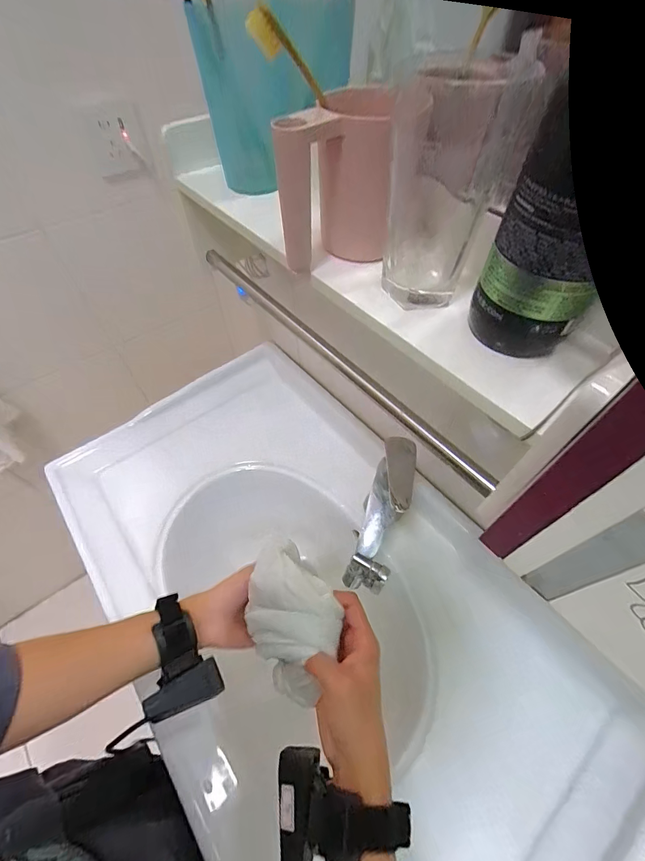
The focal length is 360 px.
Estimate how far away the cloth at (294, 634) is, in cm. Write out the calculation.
Endpoints: (270, 540), (311, 707)
Real size ≈ 15.5 cm
Size in pixels = √((311 - 270)² + (707 - 540)²) = 172 px
Distance from the camera = focal length × real size / size in pixels = 360 × 15.5 / 172 = 32.4 cm
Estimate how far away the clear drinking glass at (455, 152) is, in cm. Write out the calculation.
Endpoints: (538, 31), (420, 307)
Real size ≈ 20.0 cm
Size in pixels = √((538 - 420)² + (307 - 31)²) = 300 px
Distance from the camera = focal length × real size / size in pixels = 360 × 20.0 / 300 = 24.0 cm
